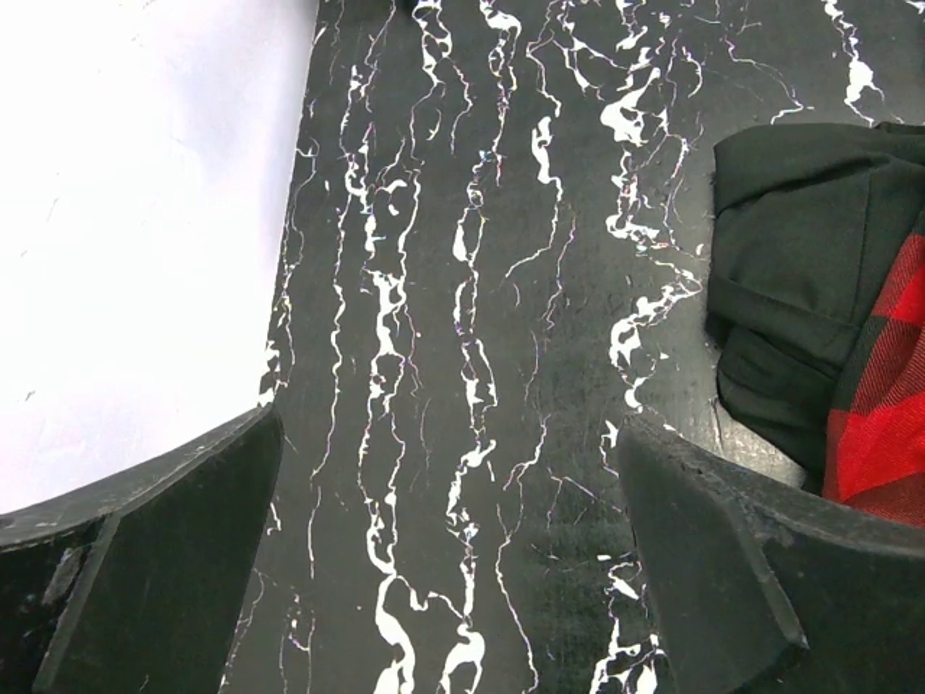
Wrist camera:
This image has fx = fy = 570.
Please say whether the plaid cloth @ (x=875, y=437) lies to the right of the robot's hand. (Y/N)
Y
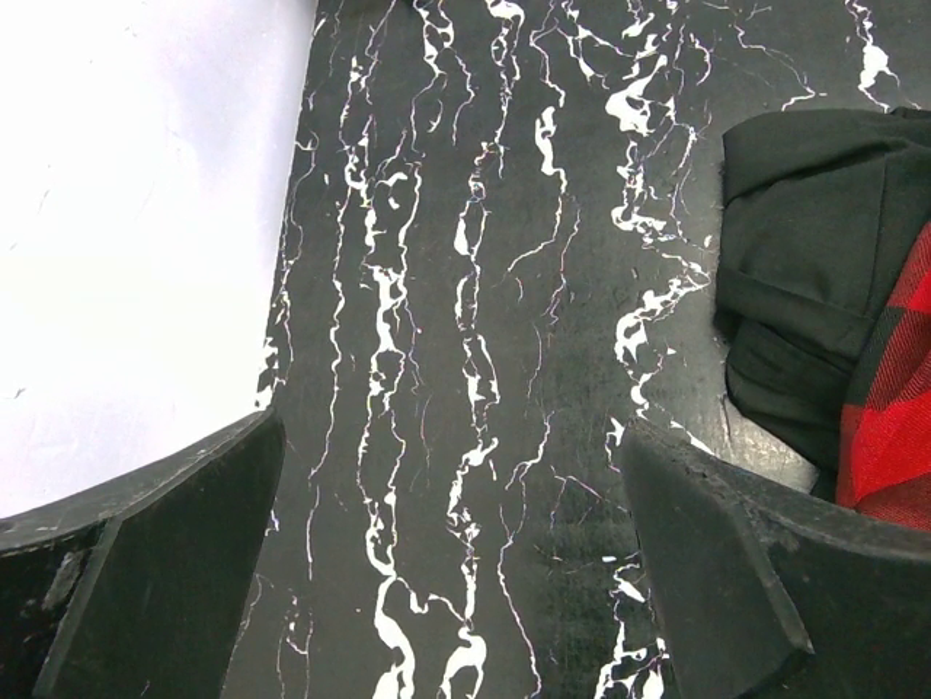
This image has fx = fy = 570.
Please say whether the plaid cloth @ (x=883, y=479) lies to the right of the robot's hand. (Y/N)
Y
